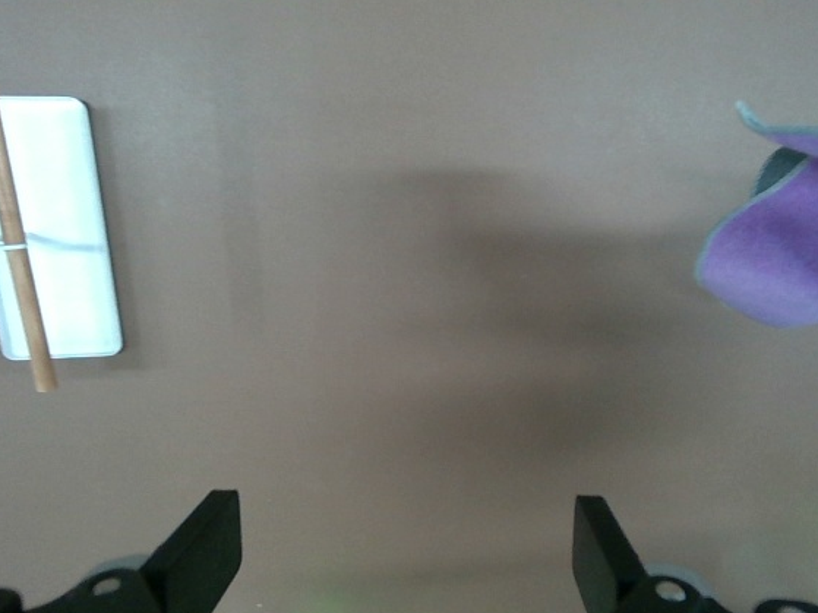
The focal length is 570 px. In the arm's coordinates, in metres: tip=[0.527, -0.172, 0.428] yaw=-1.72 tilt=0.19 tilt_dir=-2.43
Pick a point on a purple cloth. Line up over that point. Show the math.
Purple cloth: at (814, 252)
Going straight down, the gripper lands at: (371, 287)
Offset right in the picture ≈ 0.232 m
Offset up in the picture ≈ 0.059 m
Picture right, in the arm's axes = (cos(yaw), sin(yaw)) = (cos(-1.72), sin(-1.72)) = (-0.149, -0.989)
Picture up, in the arm's axes = (-sin(yaw), cos(yaw)) = (0.989, -0.149)
Move = offset right * picture right + offset up * picture up = 0.232 * (-0.149, -0.989) + 0.059 * (0.989, -0.149) = (0.024, -0.238) m
Goal = tip + move = (0.527, -0.172) + (0.024, -0.238) = (0.551, -0.410) m
Distance to move = sqrt(0.024^2 + (-0.238)^2) = 0.239 m
Lined up already (within 0.02 m)? 0.239 >= 0.02, so no
